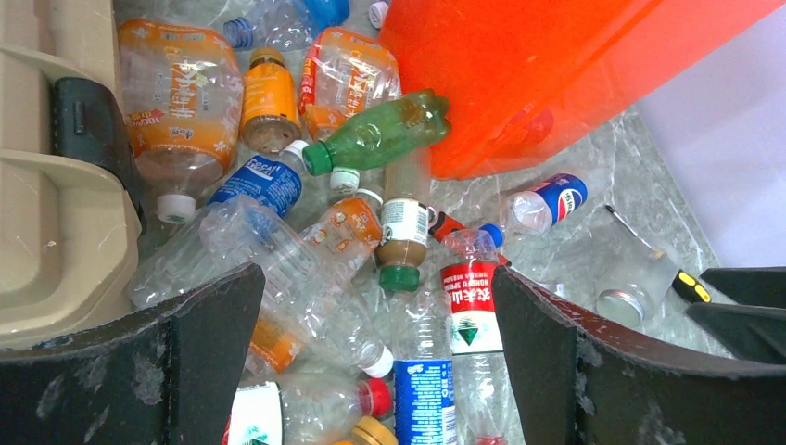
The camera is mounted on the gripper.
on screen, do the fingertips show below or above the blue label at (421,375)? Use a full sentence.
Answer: In the camera image, the fingertips are above the blue label at (421,375).
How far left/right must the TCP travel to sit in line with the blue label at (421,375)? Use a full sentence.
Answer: For the fingers to line up with the blue label at (421,375), the hand should shift 32 millimetres right.
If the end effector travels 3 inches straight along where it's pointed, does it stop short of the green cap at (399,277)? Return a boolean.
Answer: true
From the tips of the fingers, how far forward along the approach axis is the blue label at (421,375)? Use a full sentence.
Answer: The gripper's remaining advance to be level with the blue label at (421,375) is 40 millimetres.
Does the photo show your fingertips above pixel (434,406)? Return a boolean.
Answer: True.
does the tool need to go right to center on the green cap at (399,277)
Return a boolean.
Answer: true
